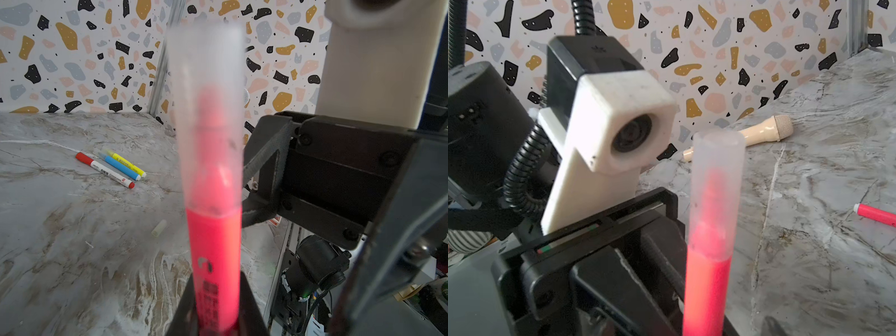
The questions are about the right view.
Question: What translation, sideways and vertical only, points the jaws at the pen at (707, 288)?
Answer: Right by 0.2 inches and up by 0.6 inches.

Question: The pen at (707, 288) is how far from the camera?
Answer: 3.6 inches.

